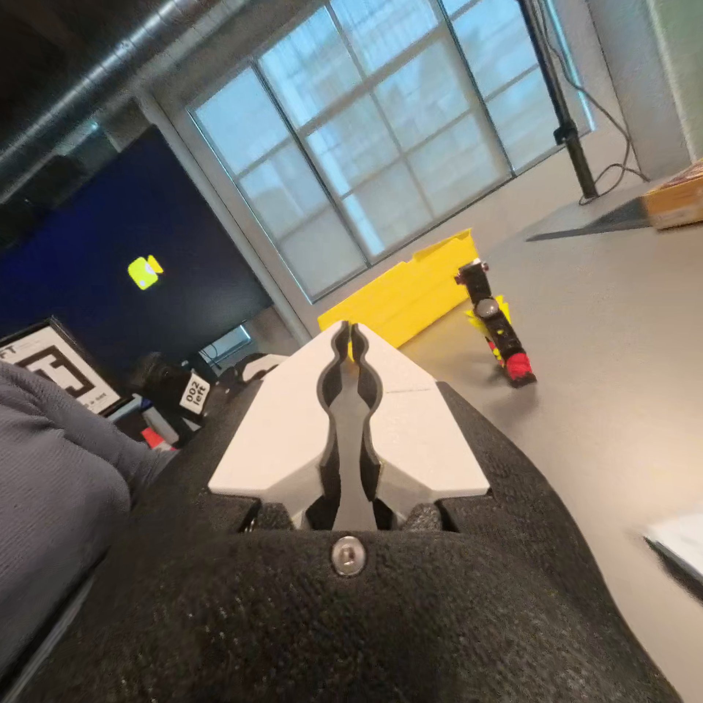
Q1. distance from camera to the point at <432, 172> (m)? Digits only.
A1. 2.758

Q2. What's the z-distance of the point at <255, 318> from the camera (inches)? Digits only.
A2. 113.2

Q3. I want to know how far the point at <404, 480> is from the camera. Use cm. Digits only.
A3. 6.7

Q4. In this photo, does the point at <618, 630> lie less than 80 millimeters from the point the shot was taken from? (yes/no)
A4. yes

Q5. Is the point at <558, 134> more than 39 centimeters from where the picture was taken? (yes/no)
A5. yes

